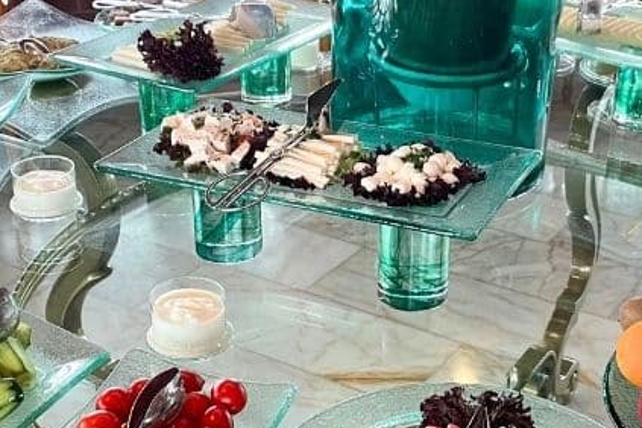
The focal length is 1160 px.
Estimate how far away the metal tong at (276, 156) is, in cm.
127.1
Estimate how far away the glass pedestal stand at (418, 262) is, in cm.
130.4
